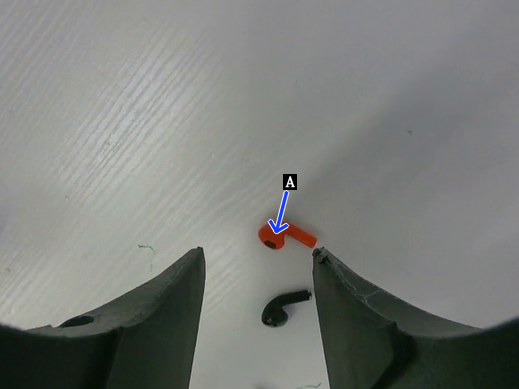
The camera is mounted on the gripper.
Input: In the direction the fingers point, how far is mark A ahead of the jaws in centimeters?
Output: 3.2 centimeters
